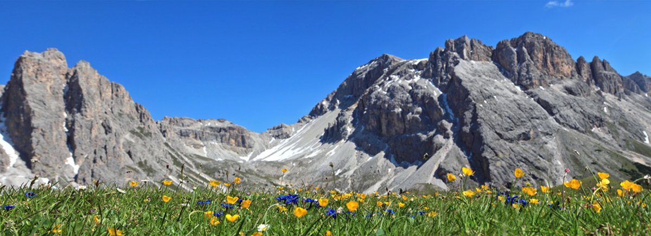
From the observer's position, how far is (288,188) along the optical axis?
31.3ft

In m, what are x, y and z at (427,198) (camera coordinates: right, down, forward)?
(2.69, 2.13, 9.29)

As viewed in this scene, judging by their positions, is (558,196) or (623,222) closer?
(623,222)

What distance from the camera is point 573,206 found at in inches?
200

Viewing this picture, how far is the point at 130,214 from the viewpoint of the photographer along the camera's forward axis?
5.21 m

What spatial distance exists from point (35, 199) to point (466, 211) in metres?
6.86

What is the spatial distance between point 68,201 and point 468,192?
661 cm

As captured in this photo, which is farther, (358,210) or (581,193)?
(581,193)

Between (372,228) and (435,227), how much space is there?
0.71m

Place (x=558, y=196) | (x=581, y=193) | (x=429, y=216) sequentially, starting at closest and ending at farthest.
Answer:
(x=429, y=216) → (x=558, y=196) → (x=581, y=193)

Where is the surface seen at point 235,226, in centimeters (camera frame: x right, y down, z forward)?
(-106, 127, 414)

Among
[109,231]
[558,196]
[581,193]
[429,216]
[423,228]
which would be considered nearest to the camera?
[109,231]

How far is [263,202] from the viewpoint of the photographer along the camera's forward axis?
6.79m

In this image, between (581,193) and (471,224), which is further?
(581,193)

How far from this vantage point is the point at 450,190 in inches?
349

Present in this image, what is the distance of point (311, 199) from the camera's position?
5648 millimetres

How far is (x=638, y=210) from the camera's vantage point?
430 centimetres

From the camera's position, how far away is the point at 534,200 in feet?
17.5

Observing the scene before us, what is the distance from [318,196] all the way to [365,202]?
1.13 metres

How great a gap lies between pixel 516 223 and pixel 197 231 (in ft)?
11.7

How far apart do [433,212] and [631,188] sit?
2.43 m

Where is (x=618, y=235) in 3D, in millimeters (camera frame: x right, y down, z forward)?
(2628, 1055, 3160)

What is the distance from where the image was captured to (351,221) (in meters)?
4.39
